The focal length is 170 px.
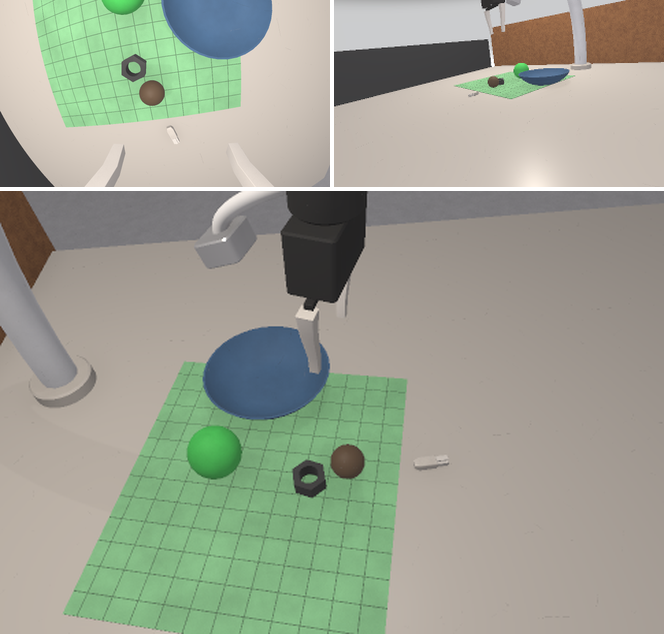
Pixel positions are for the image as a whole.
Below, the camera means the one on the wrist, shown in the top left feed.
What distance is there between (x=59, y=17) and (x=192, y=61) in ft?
0.855

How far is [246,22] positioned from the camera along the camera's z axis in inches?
9.57

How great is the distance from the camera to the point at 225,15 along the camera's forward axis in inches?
9.72

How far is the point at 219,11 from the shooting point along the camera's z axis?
24.5cm

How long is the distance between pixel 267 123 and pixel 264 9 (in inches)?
9.71

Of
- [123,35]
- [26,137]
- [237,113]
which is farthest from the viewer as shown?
[26,137]

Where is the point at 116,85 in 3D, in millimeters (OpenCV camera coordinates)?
(-88, -14, 297)

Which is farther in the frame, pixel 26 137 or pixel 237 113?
pixel 26 137

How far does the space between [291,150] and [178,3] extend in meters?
0.480

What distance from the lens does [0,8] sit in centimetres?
22.6

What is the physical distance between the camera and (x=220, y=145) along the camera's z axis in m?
0.351

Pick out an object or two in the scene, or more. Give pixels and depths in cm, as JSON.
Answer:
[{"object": "ball", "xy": [151, 92], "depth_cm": 25.8}, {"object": "bowl", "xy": [217, 10], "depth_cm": 24.4}, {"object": "plug", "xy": [172, 134], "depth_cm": 32.5}, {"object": "nut", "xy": [130, 74], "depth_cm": 27.6}]

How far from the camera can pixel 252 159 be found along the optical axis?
373 millimetres

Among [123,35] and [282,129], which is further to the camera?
[282,129]

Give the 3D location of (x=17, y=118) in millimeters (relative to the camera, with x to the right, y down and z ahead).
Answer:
(-404, 76, 335)

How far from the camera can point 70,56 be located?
0.904 feet

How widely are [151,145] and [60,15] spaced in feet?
1.051

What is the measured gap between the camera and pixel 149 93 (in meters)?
0.258
